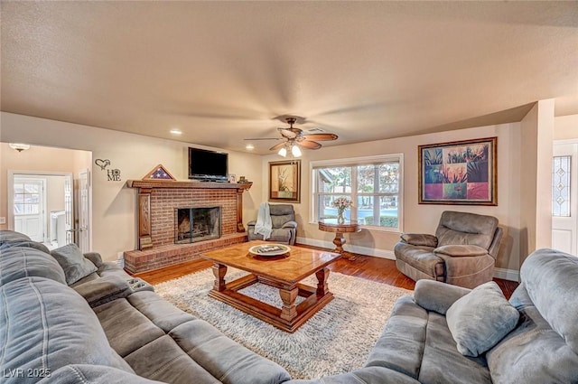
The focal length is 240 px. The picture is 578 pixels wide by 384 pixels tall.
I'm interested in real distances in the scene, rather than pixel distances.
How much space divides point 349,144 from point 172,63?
12.6ft

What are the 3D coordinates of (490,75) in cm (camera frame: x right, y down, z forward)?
(174, -101, 204)

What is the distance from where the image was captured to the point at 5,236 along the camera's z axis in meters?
1.96

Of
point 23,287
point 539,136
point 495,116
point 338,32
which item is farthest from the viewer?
point 495,116

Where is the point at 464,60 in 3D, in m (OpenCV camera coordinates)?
(1.35, -1.01, 1.80)

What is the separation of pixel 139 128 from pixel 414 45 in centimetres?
401

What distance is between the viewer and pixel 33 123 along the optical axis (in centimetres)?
325

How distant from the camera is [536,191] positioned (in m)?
2.71

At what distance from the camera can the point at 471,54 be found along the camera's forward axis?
173cm

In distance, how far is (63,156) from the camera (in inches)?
187

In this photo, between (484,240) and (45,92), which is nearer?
(45,92)

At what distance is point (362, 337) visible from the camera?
2107 millimetres

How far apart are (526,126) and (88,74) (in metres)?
4.98

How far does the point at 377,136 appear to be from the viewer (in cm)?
439

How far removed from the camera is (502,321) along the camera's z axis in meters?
1.24

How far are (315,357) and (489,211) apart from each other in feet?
11.8

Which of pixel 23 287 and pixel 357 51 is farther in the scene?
pixel 357 51

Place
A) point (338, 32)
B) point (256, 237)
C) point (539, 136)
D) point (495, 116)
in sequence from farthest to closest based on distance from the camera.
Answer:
point (256, 237), point (495, 116), point (539, 136), point (338, 32)

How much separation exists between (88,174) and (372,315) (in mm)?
4615

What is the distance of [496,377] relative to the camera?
105 centimetres

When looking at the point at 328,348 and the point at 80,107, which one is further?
the point at 80,107

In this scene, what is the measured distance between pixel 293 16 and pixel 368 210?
13.7 feet

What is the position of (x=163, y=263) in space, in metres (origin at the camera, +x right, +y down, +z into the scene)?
(-2.18, 1.23, 4.07)
